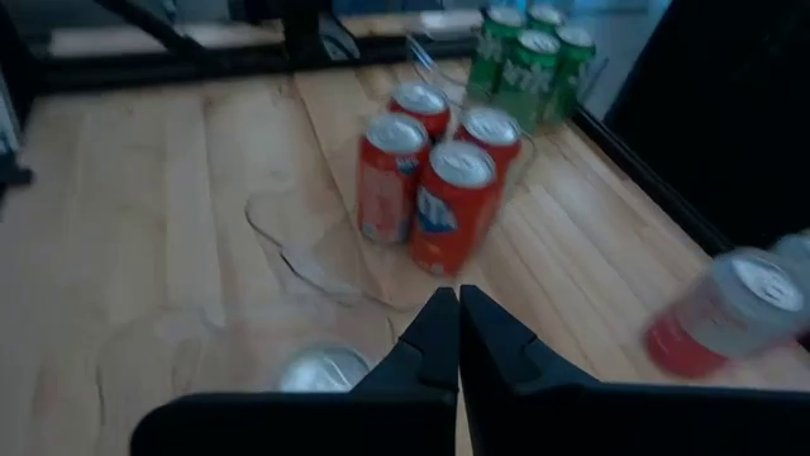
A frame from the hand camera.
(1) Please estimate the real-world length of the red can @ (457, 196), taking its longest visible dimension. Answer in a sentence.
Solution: It measures roughly 0.128 metres.
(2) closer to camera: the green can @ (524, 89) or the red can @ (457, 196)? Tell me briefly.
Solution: The red can, by the look of it.
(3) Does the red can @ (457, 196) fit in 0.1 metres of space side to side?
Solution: Yes.
